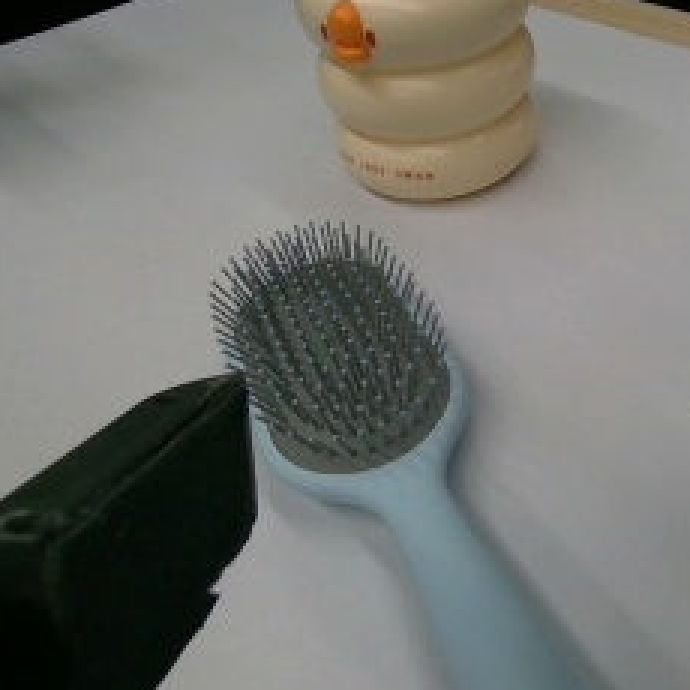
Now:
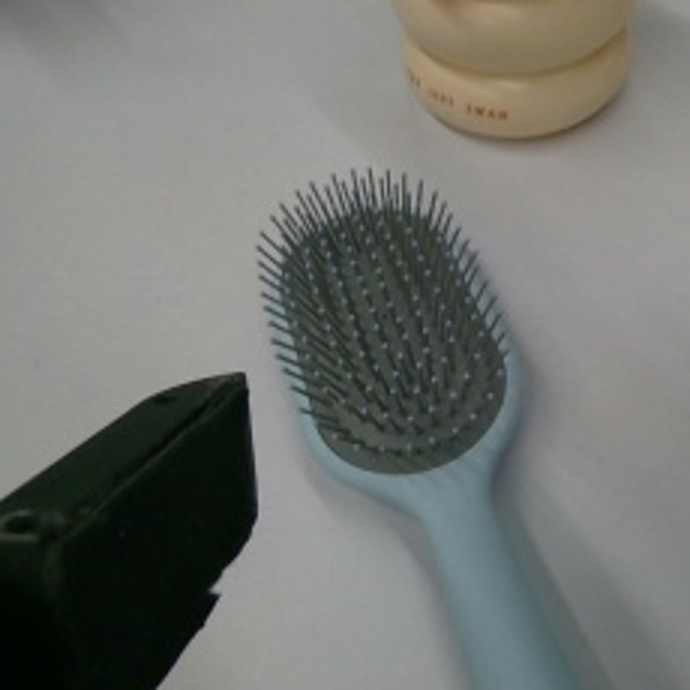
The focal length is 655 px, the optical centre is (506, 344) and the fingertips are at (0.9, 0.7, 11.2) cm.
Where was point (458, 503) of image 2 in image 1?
[415, 490]
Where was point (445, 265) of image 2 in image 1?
[390, 293]
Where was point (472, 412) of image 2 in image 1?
[420, 408]
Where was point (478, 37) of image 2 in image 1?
[399, 109]
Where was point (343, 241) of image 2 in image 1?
[292, 284]
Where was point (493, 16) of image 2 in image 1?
[410, 90]
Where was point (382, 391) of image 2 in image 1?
[335, 401]
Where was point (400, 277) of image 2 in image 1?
[347, 306]
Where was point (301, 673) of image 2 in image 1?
[272, 682]
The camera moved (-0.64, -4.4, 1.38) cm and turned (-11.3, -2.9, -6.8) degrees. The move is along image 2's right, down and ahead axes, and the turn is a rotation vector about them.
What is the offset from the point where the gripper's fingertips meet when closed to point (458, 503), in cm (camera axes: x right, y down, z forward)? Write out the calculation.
In image 1: (415, 490)
Lens distortion: small
Without the rotation = (415, 490) rotated by (11.3, 2.9, 6.8) degrees = (442, 349)
Parallax in y = 349 - 503 = -154 px
Pixels from centre = 349 - 344 = 5 px
Depth = (focal length * move down - pixels from centre * move ahead) / parallax = (655 * (-4.4) - 5 * 1.38) / (-154) = (-2882 - 6.9) / (-154) = -2888.9 / (-154) = 18.8 cm
Right of the camera = (x - centre x) * depth / focal length = (458 - 506) * 18.8 / 655 = -1.4 cm
Down from the camera = (y - centre y) * depth / focal length = (503 - 344) * 18.8 / 655 = 4.6 cm
Offset = (right, down, depth) - fingertips = (-1.4, 4.6, 18.8) - (0.9, 0.7, 11.2) = (-2.3, 3.9, 7.6) cm
Between the fingers? no
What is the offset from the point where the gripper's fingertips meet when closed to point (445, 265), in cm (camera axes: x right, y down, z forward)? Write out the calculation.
In image 1: (390, 293)
Lens distortion: small
Without the rotation = (390, 293) rotated by (11.3, 2.9, 6.8) degrees = (435, 148)
Parallax in y = 148 - 265 = -117 px
Pixels from centre = 148 - 344 = -196 px
Depth = (focal length * move down - pixels from centre * move ahead) / parallax = (655 * (-4.4) - (-196) * 1.38) / (-117) = (-2882 - (-270.48)) / (-117) = -2611.52 / (-117) = 22.3 cm
Right of the camera = (x - centre x) * depth / focal length = (445 - 506) * 22.3 / 655 = -2.1 cm
Down from the camera = (y - centre y) * depth / focal length = (265 - 344) * 22.3 / 655 = -2.7 cm
Offset = (right, down, depth) - fingertips = (-2.1, -2.7, 22.3) - (0.9, 0.7, 11.2) = (-3.0, -3.4, 11.1) cm
Between the fingers? no
